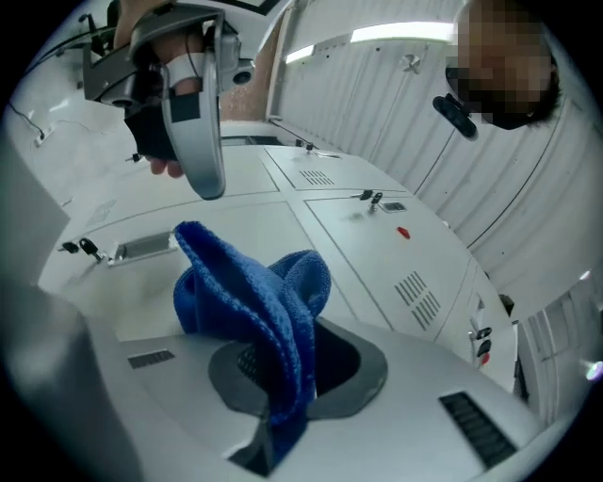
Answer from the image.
What's the range from the camera to pixel (x=211, y=142)? Report lengths in centimeters. Roughly is fine.

About 7 centimetres.

i need the depth for the door near (x=246, y=221)
Report lengths in centimeters. Roughly is fine.

About 17 centimetres.

Identify the one closer to the camera: pixel (x=364, y=224) or pixel (x=378, y=330).

Pixel (x=378, y=330).

Would you say pixel (x=304, y=174) or pixel (x=401, y=274) is farther from the camera?

Pixel (x=304, y=174).

At what distance from the camera does pixel (x=264, y=181) appear? Report lengths in centimeters. Roughly is fine.

About 25 centimetres.

please estimate depth for pixel (x=425, y=275)
Report lengths in centimeters. Roughly is fine.

About 18 centimetres.

